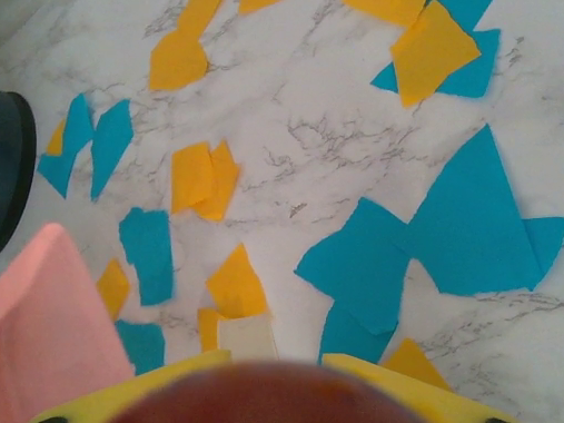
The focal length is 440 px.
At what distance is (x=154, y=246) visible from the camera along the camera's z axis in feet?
1.195

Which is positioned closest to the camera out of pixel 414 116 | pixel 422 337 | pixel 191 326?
pixel 422 337

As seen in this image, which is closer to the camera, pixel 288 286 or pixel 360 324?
pixel 360 324

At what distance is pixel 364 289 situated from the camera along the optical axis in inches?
10.02

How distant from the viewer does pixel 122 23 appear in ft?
1.473

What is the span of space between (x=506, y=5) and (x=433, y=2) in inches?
1.62

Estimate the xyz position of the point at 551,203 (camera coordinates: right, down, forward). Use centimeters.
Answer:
(12.8, -0.4, 21.0)

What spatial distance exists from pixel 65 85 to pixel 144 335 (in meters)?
0.319

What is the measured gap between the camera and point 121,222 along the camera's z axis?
15.57 inches

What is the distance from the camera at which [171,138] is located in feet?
1.226

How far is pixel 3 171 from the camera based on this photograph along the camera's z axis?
1.585 ft

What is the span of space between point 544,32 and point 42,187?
19.24 inches

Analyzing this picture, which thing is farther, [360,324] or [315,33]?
[315,33]

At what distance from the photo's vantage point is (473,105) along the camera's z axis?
237 millimetres

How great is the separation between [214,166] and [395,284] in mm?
167

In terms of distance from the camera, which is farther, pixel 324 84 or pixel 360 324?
pixel 324 84

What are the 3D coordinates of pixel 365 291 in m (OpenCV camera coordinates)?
(0.048, 0.046, 0.254)

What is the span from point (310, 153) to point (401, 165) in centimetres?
6.3

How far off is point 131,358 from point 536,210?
312 millimetres

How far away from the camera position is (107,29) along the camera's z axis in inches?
18.33

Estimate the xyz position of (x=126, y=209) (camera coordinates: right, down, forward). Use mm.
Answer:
(-141, -2, 394)

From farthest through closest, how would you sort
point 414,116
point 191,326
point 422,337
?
point 191,326 → point 414,116 → point 422,337

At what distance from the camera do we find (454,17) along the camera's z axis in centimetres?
24.9
